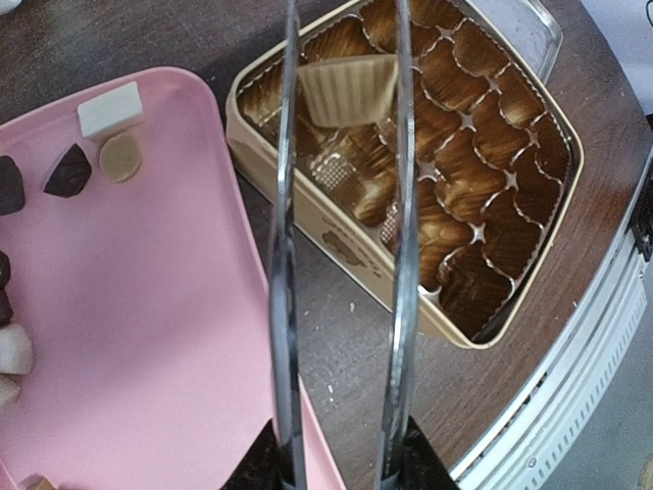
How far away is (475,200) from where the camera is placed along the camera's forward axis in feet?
0.612

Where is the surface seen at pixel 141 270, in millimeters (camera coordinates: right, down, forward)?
(-102, 8, 162)

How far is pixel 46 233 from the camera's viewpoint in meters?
0.143

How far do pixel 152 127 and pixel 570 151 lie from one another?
282 mm

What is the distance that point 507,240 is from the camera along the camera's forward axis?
193mm

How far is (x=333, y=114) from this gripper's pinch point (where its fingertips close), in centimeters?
9.6

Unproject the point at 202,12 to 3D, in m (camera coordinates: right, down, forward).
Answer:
(-0.088, -0.161, 0.178)

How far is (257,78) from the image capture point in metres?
0.136

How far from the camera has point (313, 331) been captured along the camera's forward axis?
0.629 ft

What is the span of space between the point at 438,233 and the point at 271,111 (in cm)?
10.8

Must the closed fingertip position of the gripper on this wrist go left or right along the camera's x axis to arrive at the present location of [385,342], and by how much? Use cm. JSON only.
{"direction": "right", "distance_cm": 3.0}

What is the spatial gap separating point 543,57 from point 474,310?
288 millimetres

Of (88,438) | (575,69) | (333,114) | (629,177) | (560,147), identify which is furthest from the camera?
(629,177)

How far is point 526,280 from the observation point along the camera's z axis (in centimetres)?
17.4

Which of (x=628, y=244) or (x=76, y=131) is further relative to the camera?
(x=628, y=244)

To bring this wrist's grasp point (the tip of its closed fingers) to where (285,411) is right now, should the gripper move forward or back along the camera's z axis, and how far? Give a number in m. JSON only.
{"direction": "back", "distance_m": 0.030}

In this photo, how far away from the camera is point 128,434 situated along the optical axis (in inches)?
6.00

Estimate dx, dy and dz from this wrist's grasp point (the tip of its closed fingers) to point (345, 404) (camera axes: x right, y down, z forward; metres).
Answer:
(0.005, 0.038, 0.102)

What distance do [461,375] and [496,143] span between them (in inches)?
6.29

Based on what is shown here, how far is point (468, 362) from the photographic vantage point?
0.225 m

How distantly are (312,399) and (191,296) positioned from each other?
9.1 centimetres

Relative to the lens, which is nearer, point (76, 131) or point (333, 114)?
point (333, 114)

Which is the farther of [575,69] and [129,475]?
[575,69]

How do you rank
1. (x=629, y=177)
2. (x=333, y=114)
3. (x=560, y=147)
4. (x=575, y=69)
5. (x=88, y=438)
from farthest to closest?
1. (x=629, y=177)
2. (x=575, y=69)
3. (x=560, y=147)
4. (x=88, y=438)
5. (x=333, y=114)

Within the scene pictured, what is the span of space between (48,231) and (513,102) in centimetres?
30.4

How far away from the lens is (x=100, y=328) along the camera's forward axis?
152mm

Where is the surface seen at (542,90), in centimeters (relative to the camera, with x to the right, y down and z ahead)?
(14.6, -11.6, 19.3)
